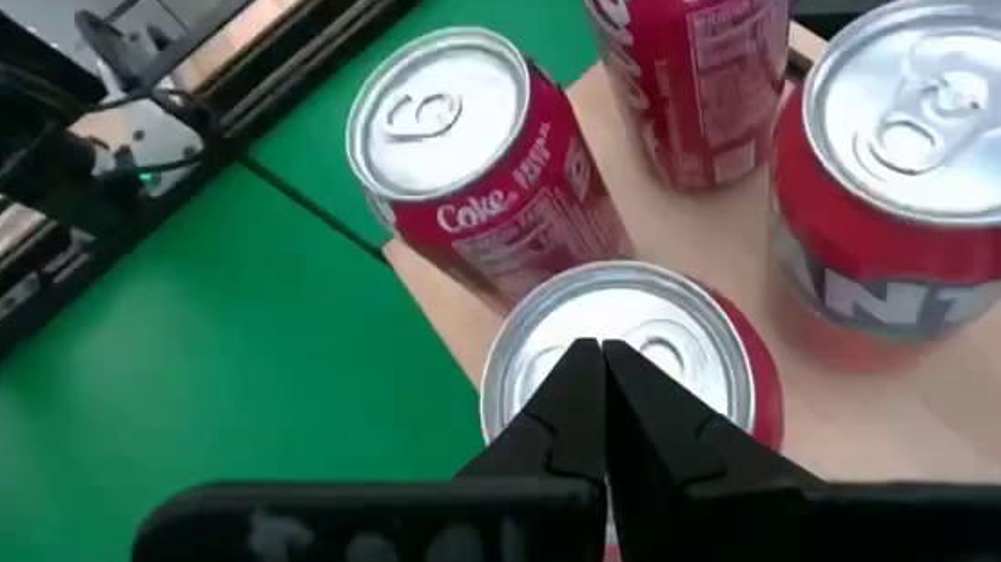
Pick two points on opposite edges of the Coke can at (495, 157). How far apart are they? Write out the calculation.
True size ≈ 6.0 cm
Edges: (376, 212), (575, 121)
Apparent size = sqrt((575 - 376)^2 + (212 - 121)^2) = 219 px
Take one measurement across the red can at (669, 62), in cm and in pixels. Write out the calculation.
True size ≈ 6.1 cm
Edges: (606, 62), (786, 62)
Apparent size = 786 - 606 = 180 px
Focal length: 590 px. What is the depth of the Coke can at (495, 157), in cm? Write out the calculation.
Depth = focal length * true size / apparent size = 590 * 6.0 / 219 = 16.2 cm
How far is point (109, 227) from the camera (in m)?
0.411
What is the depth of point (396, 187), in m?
0.158
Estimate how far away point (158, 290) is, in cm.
40.5
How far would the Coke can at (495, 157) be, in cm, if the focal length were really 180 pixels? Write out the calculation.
Depth = focal length * true size / apparent size = 180 * 6.0 / 219 = 4.9 cm
